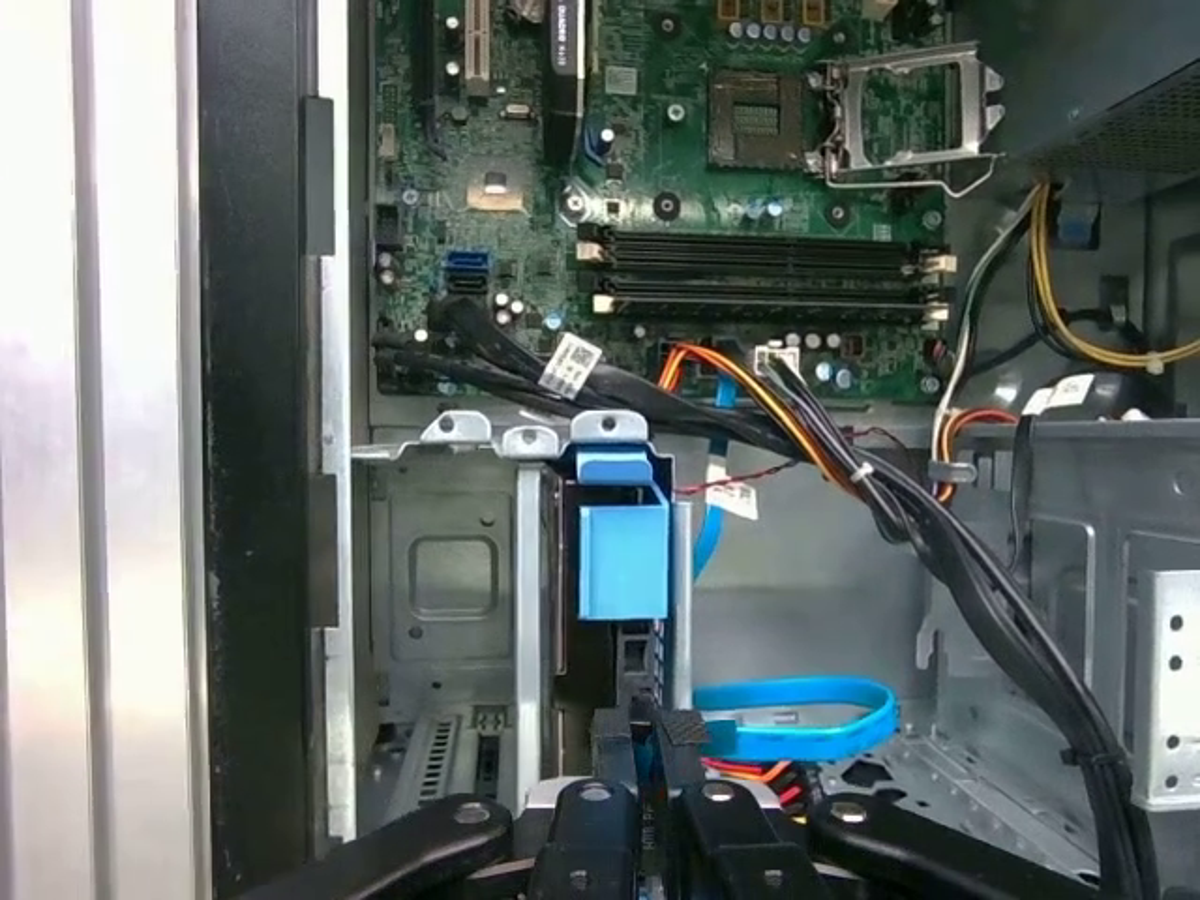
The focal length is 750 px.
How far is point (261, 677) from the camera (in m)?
0.15
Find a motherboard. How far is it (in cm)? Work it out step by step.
Pixel: (597, 167)
Edges: (375, 202), (944, 202)
Span in pixels = 944 − 375 = 569 px
Real span ≈ 24.1 cm
Distance = focal length × real span ÷ span in pixels = 750 × 24.1 ÷ 569 = 31.8 cm
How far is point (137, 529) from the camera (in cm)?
14.3
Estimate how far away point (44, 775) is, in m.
0.14
